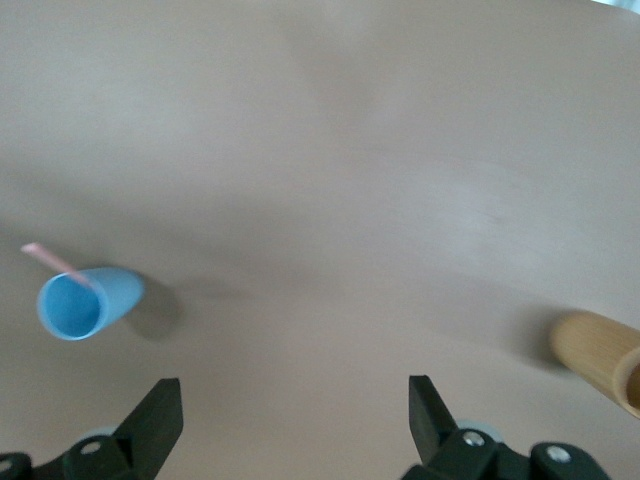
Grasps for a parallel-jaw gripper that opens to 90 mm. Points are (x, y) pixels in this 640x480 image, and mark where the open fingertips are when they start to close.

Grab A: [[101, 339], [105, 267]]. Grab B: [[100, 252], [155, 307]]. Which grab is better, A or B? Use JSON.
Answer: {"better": "A", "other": "slips"}

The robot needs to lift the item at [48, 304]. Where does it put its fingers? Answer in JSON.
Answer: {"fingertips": [[71, 263], [101, 335]]}

